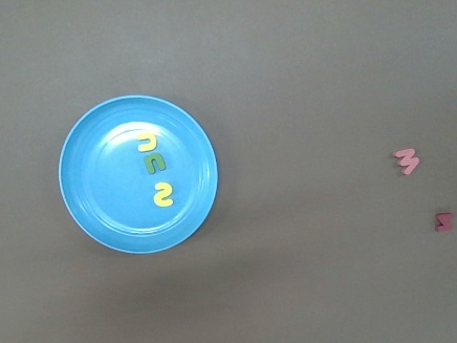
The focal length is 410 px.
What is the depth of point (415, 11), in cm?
49.9
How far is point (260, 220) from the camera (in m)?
0.554
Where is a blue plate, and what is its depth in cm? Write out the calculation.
Position in the image: (138, 163)
Edges: (82, 118), (194, 230)
Size in the image = √((194 − 82)² + (230 − 118)²) = 158 px
True size ≈ 19.7 cm
Depth = focal length × true size / size in the image = 410 × 19.7 / 158 = 51.1 cm
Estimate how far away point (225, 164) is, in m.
0.533
